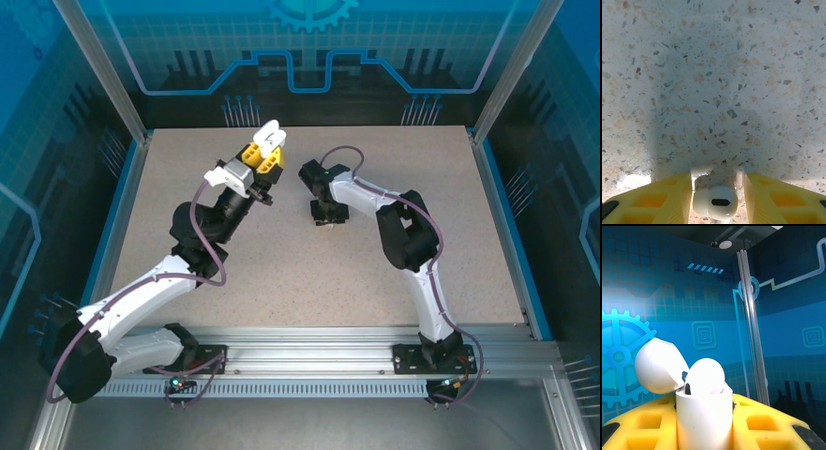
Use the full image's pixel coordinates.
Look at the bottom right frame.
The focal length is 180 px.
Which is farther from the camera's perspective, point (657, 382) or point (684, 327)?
point (684, 327)

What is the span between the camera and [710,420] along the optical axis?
6.3 cm

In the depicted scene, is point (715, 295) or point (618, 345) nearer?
point (618, 345)

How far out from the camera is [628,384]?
53.4 centimetres

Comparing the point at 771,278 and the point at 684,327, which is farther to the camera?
the point at 771,278

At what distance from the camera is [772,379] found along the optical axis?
2.783 feet

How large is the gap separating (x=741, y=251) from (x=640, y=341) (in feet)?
2.138

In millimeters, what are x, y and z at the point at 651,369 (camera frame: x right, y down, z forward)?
(-27, 14, 76)

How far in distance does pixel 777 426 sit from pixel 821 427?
800 mm

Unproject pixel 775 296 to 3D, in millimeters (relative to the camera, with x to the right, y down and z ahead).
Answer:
(267, -182, 808)

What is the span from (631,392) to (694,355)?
0.843 feet

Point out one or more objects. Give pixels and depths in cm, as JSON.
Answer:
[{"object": "white charging case", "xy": [703, 417], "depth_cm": 6.2}]

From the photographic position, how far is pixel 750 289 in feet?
2.910

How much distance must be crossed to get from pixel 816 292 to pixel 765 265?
263 millimetres

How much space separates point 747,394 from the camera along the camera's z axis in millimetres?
842

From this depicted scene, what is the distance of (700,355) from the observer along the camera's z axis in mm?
710

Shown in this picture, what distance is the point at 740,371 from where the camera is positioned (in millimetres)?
834

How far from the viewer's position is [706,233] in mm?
2849
